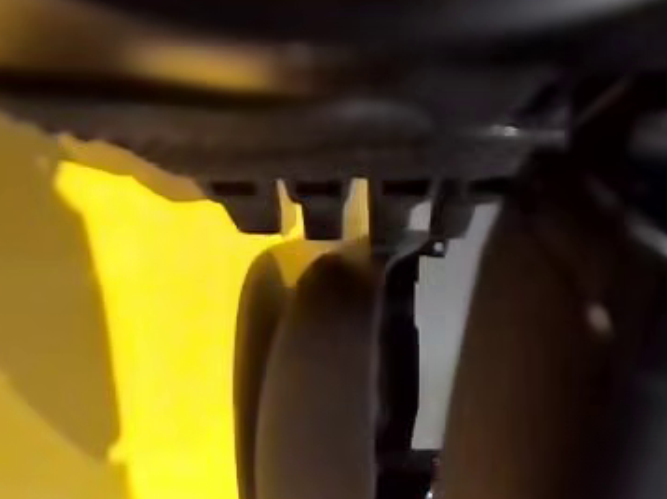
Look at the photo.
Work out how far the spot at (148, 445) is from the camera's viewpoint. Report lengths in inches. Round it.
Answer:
The camera is 5 inches from the spot at (148, 445).
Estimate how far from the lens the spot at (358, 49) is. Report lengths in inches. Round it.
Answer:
Around 2 inches.
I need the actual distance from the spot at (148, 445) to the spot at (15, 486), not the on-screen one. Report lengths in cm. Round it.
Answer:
4 centimetres
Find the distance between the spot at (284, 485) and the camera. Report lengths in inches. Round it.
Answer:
6 inches from the camera.
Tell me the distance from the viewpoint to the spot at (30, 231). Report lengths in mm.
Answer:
The camera is 90 millimetres from the spot at (30, 231).
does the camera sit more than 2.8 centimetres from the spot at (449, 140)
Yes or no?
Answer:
yes
